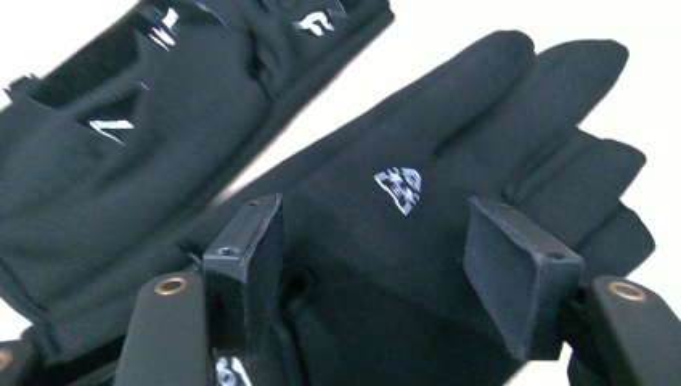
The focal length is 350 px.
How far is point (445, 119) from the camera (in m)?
0.114
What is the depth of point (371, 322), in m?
0.096
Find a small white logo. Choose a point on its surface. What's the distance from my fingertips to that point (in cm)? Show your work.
Where the fingertips would meet: pixel (367, 220), depth ~ 11.2 cm
Small white logo: pixel (399, 188), depth ~ 10.7 cm
Ahead = object depth - fingertip depth = 10.7 - 11.2 = -0.5 cm
Right of the fingertips ~ 0.9 cm
Down from the fingertips ~ -1.0 cm
Distance = sqrt(ahead**2 + right**2 + down**2) = sqrt((-0.5)**2 + 0.9**2 + (-1.0)**2) = 1.4 cm
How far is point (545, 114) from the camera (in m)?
0.116
